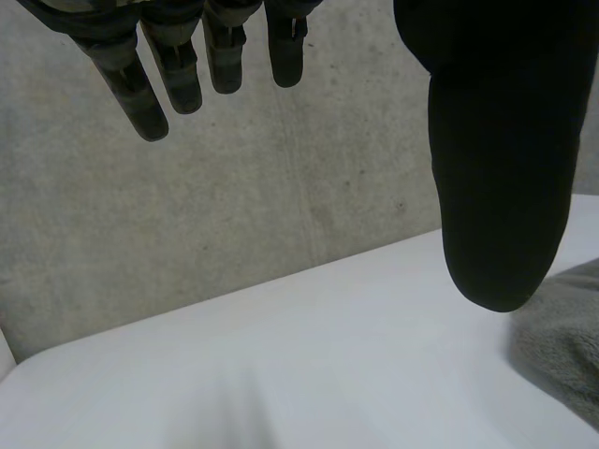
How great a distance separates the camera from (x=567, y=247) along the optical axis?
1.926 feet

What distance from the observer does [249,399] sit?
0.39m

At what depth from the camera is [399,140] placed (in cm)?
77.6

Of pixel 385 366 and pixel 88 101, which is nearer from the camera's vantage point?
pixel 385 366

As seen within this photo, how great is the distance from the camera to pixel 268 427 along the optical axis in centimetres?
34.4

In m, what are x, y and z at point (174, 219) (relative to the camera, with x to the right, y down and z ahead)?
(-0.231, -0.015, 0.674)

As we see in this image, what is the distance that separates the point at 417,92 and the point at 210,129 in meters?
0.44

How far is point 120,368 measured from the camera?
51.6cm

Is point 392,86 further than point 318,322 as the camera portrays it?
Yes

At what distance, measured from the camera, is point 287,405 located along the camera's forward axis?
0.37 metres

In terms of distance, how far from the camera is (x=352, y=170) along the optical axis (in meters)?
0.76

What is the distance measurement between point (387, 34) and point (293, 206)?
391 millimetres

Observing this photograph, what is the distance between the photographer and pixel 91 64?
59.6cm

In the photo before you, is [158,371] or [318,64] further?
[318,64]

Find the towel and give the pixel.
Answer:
[566, 347]

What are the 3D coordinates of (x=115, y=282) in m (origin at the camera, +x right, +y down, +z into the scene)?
(-0.335, 0.099, 0.663)

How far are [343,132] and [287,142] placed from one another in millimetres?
118

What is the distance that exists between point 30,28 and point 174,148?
0.27m
